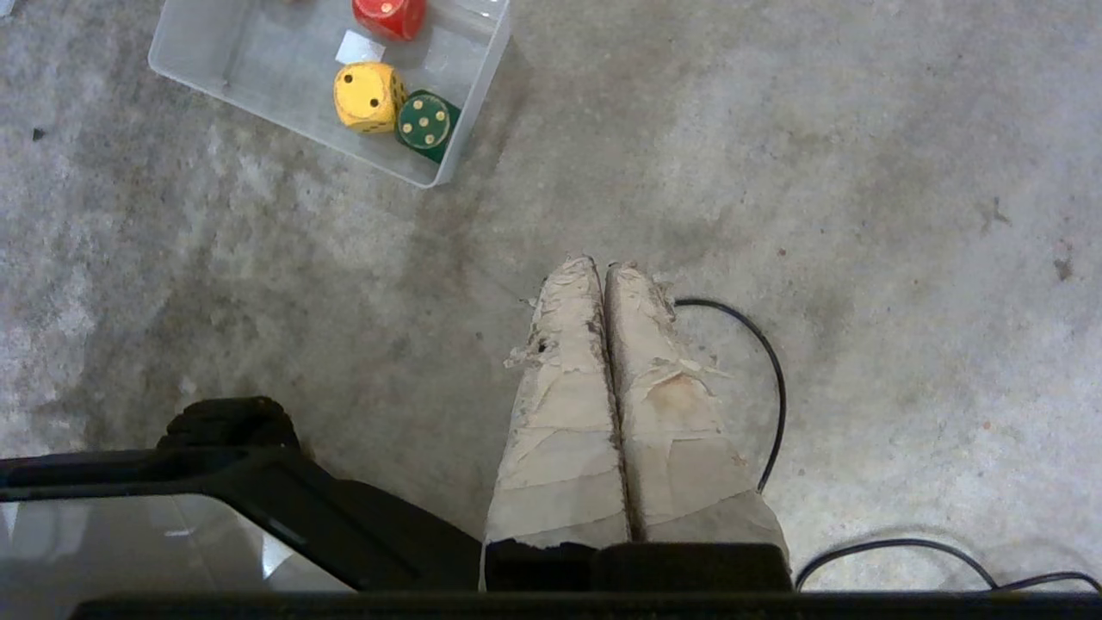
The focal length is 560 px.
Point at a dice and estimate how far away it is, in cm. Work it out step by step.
Location: (368, 89)
Opposite edges: (333, 97), (406, 97)
Apparent span = 406 - 333 = 73 px
Real span ≈ 6.2 cm
Distance from the camera = focal length × real span / apparent span = 560 × 6.2 / 73 = 47.6 cm
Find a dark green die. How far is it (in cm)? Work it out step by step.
Location: (426, 114)
Opposite edges: (399, 110), (451, 136)
Apparent span = √((451 - 399)² + (136 - 110)²) = 58 px
Real span ≈ 5.0 cm
Distance from the camera = focal length × real span / apparent span = 560 × 5.0 / 58 = 48.3 cm
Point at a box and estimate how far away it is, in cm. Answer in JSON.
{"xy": [246, 48], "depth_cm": 53.4}
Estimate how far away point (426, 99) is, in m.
0.478
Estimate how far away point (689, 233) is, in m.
0.527
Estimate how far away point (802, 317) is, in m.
0.528
